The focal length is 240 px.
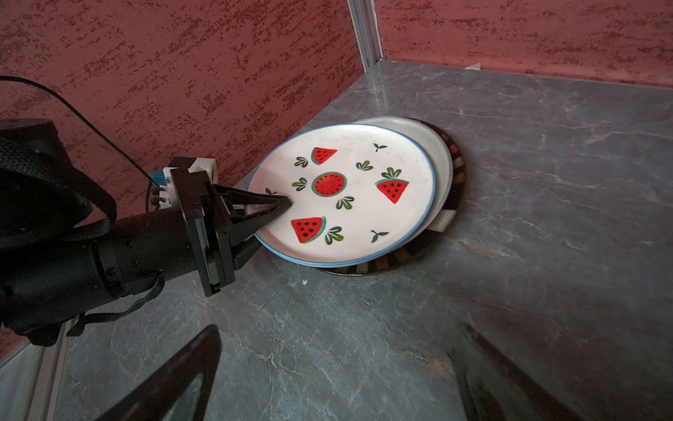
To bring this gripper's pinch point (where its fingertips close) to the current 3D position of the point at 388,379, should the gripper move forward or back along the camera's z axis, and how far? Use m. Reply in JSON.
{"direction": "forward", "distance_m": 0.091}

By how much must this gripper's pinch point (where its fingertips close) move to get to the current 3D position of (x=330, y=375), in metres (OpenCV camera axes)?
(-0.001, 0.086, 0.107)

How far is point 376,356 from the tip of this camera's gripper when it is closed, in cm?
12.9

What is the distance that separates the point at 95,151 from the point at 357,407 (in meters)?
0.453

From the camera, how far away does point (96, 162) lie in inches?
13.72

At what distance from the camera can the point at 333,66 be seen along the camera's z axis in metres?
0.515

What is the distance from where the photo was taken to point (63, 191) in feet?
0.475

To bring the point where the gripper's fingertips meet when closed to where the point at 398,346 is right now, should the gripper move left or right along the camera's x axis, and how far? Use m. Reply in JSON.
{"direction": "right", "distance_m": 0.055}

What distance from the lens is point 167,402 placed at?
0.068m

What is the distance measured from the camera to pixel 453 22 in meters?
0.381

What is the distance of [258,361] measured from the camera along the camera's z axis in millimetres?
230

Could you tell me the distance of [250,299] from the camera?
10.89 inches

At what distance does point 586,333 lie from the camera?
161mm

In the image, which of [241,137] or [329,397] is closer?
[329,397]

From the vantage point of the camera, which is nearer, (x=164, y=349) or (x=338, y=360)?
(x=338, y=360)

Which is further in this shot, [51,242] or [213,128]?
[213,128]

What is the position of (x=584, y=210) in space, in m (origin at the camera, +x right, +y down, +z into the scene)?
(0.218, 0.005, 0.204)

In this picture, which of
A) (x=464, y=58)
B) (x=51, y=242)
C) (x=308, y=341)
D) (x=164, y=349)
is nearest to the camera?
(x=51, y=242)

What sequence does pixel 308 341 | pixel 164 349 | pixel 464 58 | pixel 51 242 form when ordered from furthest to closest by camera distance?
pixel 464 58 → pixel 164 349 → pixel 308 341 → pixel 51 242

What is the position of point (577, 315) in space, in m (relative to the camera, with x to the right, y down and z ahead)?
(0.175, 0.074, 0.168)

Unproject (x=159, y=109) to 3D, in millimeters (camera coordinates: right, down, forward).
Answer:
(-268, -138, 367)

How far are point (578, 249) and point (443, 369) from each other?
142 mm

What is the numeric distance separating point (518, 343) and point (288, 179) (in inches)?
10.10

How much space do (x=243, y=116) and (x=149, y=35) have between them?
0.159 metres

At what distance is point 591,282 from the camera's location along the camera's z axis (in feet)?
0.576

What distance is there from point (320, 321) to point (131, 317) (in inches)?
11.40

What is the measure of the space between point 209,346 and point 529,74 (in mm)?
483
